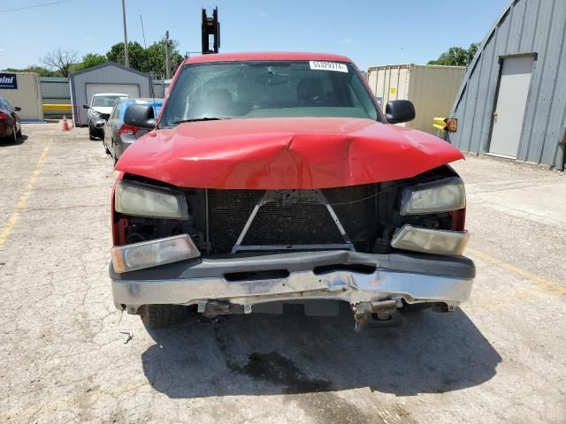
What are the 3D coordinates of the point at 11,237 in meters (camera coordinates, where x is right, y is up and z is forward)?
(-3.24, -0.30, 5.38)

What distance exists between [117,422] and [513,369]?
240 cm

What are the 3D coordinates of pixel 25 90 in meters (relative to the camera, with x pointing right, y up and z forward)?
(-14.23, 6.71, 24.84)

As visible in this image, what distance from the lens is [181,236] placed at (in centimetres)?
235

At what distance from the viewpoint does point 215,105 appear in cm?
357

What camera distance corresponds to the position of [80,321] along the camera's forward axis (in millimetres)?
3404

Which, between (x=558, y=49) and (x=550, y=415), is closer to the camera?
(x=550, y=415)

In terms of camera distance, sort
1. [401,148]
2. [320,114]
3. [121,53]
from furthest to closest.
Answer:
1. [121,53]
2. [320,114]
3. [401,148]

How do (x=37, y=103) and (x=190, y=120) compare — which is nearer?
(x=190, y=120)

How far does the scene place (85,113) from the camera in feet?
76.5

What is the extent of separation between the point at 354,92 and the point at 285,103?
69 cm

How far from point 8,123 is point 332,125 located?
48.5 feet

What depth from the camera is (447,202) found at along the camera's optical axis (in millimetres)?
2551

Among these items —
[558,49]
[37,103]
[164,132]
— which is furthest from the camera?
[37,103]

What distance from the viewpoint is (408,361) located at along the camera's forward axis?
9.71ft

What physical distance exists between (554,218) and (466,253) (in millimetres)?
2418

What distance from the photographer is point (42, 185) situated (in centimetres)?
845

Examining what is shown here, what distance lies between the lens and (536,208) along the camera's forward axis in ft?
23.3

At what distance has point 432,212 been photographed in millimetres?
2549

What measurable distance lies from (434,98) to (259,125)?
55.6 ft

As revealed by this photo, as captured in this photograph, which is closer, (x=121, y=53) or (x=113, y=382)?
(x=113, y=382)

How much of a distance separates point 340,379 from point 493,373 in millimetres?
986

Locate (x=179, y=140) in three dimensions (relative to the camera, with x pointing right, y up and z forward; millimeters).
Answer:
(-586, 410, 2559)
